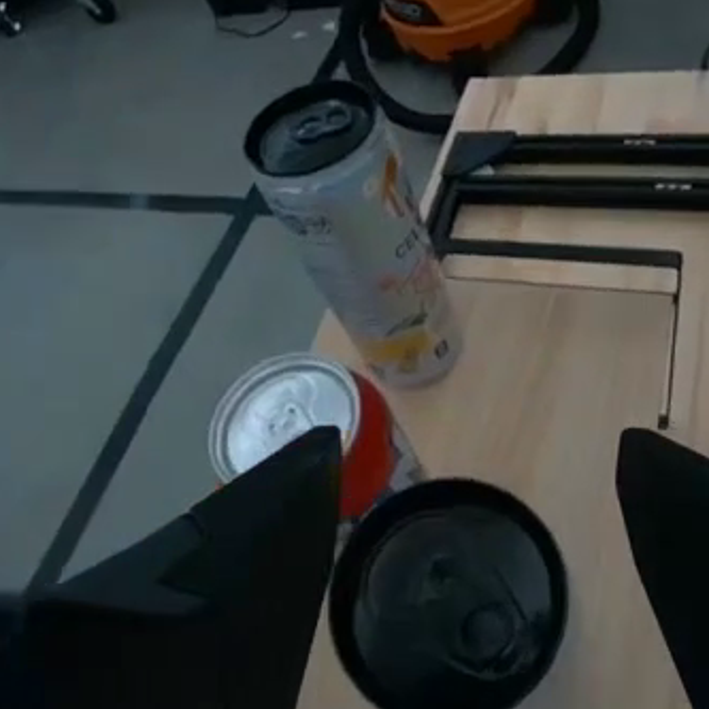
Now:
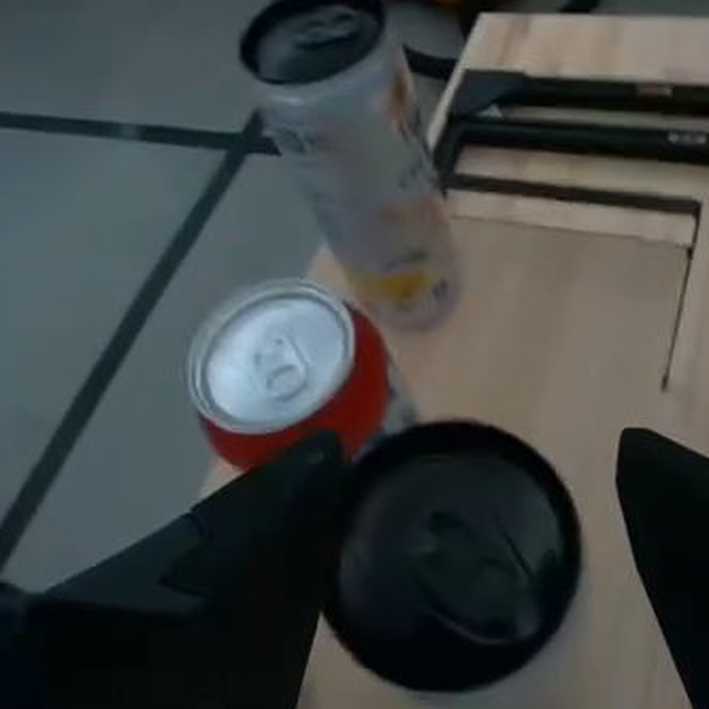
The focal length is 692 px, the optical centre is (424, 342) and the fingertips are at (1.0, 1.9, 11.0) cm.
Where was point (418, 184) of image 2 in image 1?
[414, 252]
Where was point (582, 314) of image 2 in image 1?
[576, 364]
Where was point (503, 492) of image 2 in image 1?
[499, 543]
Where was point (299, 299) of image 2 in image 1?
[307, 370]
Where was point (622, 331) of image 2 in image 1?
[615, 378]
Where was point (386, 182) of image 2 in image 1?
[383, 254]
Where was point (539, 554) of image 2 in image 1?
[531, 597]
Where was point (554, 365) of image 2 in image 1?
[551, 415]
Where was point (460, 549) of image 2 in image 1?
[460, 596]
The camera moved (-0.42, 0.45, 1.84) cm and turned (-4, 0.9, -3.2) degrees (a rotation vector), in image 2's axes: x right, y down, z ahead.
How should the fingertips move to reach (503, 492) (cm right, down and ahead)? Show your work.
Same point in image 1: (499, 543)
Lens distortion: small
With the camera's turn undone = (499, 543) rotated by (4, -0.9, 3.2) degrees = (477, 495)
Disparity in x = 477 - 503 = -26 px
Pixels from centre = 477 - 424 = 53 px
Depth = (focal length * move right - pixels from centre * move ahead) / disparity = (692 * (-0.42) - 53 * 1.84) / (-26) = (-290.64 - 97.52) / (-26) = -388.16 / (-26) = 14.9 cm
Right of the camera = (x - centre x) * depth / focal length = (503 - 424) * 14.9 / 692 = 1.7 cm
Down from the camera = (y - centre y) * depth / focal length = (492 - 342) * 14.9 / 692 = 3.2 cm
From the fingertips = (right, down, depth) - fingertips = (1.7, 3.2, 14.9) - (1.0, 1.9, 11.0) = (0.7, 1.3, 3.9) cm
Would closing now pinch that exact spot? no
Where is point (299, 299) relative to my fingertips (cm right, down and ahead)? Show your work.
Same point in image 1: (307, 370)
Lens distortion: small
With the camera's turn undone = (307, 370) rotated by (4, -0.9, 3.2) degrees = (296, 315)
Disparity in y = 315 - 299 = 16 px
Pixels from centre = 315 - 342 = -27 px
Depth = (focal length * move down - pixels from centre * move ahead) / disparity = (692 * 0.45 - (-27) * 1.84) / 16 = (311.4 - (-49.68)) / 16 = 361.08 / 16 = 22.6 cm
Right of the camera = (x - centre x) * depth / focal length = (299 - 424) * 22.6 / 692 = -4.1 cm
Down from the camera = (y - centre y) * depth / focal length = (299 - 342) * 22.6 / 692 = -1.4 cm
From the fingertips = (right, down, depth) - fingertips = (-4.1, -1.4, 22.6) - (1.0, 1.9, 11.0) = (-5.1, -3.3, 11.6) cm
Would closing now pinch that exact spot? no
